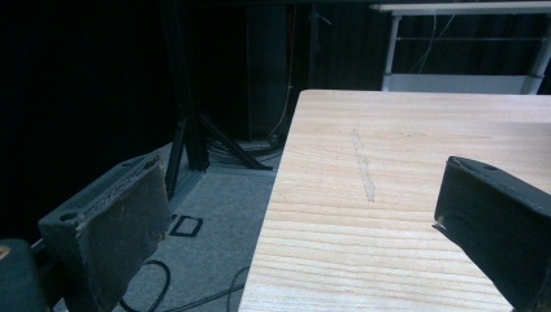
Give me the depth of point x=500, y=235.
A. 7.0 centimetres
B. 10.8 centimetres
A
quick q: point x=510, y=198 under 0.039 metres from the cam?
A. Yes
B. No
B
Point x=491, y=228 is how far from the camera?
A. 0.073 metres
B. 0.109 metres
A
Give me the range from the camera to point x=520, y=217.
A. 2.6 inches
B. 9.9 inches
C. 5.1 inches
A
